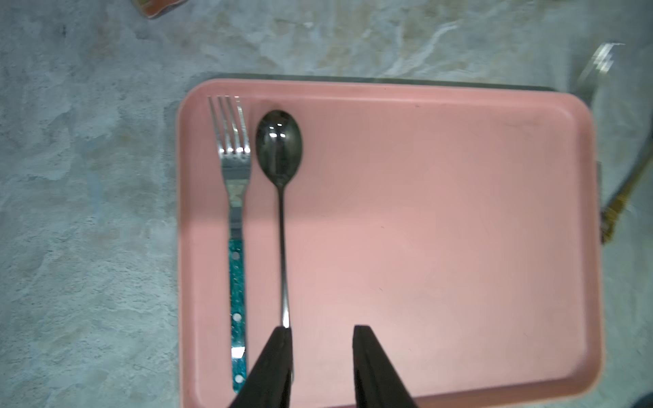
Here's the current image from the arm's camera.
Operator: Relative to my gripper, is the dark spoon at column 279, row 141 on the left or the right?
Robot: Left
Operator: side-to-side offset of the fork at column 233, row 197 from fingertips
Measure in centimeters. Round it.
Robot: Left by 7 centimeters
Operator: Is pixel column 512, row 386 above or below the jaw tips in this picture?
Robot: Below
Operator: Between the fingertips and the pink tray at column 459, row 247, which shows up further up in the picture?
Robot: The pink tray at column 459, row 247
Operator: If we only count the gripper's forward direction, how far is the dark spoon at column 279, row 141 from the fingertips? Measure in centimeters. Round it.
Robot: 12 centimeters
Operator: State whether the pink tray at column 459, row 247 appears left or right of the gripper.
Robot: Right
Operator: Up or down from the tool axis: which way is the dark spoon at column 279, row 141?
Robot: Up
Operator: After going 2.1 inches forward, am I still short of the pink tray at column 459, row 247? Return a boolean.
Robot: True
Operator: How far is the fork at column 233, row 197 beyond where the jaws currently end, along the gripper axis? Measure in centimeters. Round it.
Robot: 11 centimeters
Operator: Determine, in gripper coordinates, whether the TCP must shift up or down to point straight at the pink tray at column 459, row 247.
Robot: Down
